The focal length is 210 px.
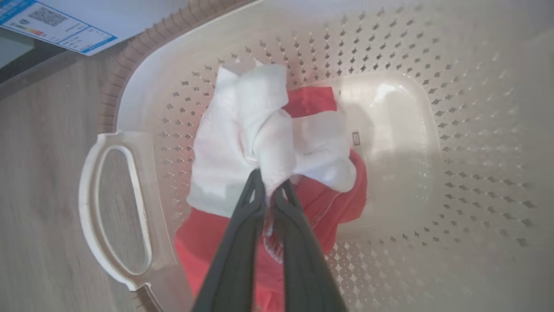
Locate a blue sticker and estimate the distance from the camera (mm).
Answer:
(52, 21), 212 mm

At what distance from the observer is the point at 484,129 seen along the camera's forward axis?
5.96 inches

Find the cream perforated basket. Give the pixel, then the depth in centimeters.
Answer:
(433,65), 16.2 centimeters

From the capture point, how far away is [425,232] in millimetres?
219

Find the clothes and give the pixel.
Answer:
(329, 199)

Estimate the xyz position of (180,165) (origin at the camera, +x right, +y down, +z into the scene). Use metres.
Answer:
(-0.098, 0.016, 0.220)

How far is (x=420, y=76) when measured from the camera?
0.18 m

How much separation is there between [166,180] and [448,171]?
27.3 centimetres

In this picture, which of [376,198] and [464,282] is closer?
[464,282]

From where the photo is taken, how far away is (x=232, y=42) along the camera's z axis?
15.8 centimetres

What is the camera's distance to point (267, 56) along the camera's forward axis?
0.18 m

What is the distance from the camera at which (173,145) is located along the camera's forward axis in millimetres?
213

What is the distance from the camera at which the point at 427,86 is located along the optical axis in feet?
0.61

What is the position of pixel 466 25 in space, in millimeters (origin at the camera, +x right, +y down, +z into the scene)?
(113, -74, 120)

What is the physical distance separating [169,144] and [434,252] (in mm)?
276

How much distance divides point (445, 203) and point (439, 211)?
1.2 cm

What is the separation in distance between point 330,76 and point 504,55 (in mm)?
131

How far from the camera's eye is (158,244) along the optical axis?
7.37 inches

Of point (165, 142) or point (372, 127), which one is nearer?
point (165, 142)
